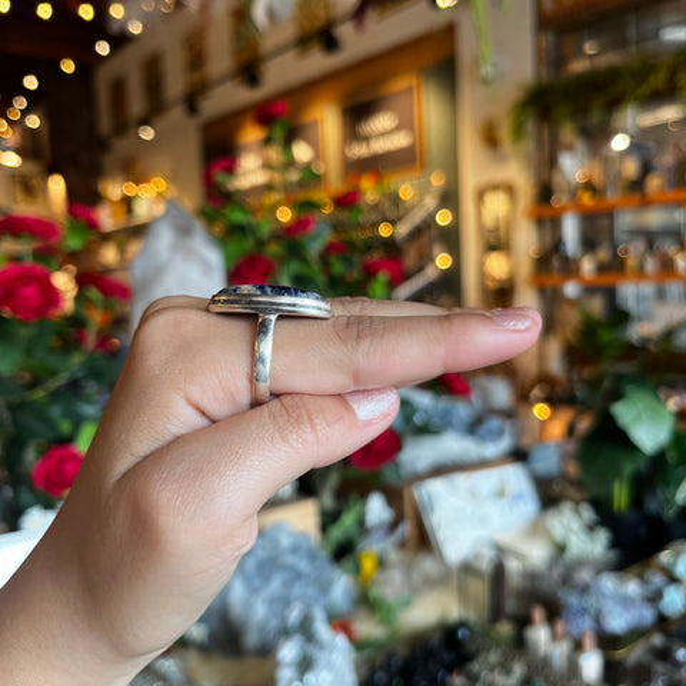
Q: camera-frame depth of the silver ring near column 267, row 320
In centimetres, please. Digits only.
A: 23.2
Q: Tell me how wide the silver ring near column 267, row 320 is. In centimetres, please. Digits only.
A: 2.7
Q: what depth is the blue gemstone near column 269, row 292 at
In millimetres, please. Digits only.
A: 232
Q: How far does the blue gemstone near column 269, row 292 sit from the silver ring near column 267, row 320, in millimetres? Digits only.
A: 6
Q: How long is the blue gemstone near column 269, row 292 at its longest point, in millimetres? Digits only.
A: 23
